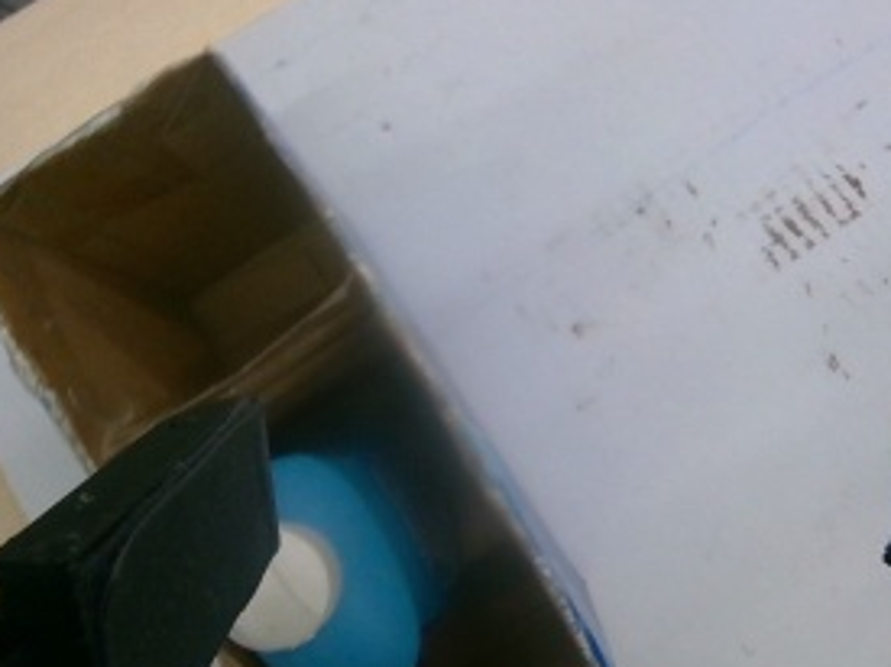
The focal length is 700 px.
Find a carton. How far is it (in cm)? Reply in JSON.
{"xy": [176, 289], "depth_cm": 35.4}
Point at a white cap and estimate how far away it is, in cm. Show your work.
Location: (289, 610)
Endpoints: (269, 650), (320, 538)
Apparent span = √((320 − 269)² + (650 − 538)²) = 123 px
Real span ≈ 3.1 cm
Distance from the camera = focal length × real span ÷ apparent span = 700 × 3.1 ÷ 123 = 17.6 cm
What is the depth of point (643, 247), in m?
0.391
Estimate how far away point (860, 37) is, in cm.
40.4
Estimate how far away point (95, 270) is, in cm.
28.7
